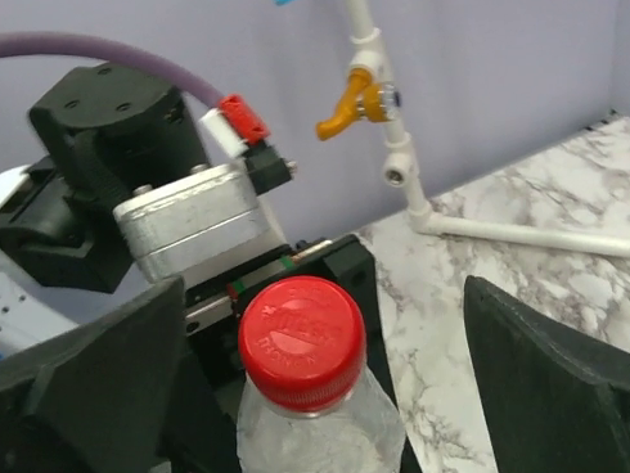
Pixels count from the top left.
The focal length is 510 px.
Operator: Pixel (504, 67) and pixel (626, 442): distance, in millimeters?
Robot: It's about 780 millimeters.
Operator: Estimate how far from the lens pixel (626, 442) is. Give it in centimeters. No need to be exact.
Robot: The camera is 6 centimeters from pixel (626, 442).
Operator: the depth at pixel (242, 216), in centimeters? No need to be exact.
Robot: Estimated at 17 centimeters.
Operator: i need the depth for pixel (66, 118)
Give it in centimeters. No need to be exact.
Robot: I'd say 22 centimeters.
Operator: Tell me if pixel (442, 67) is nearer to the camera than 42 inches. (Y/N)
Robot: Y
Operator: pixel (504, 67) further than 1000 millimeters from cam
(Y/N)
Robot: N
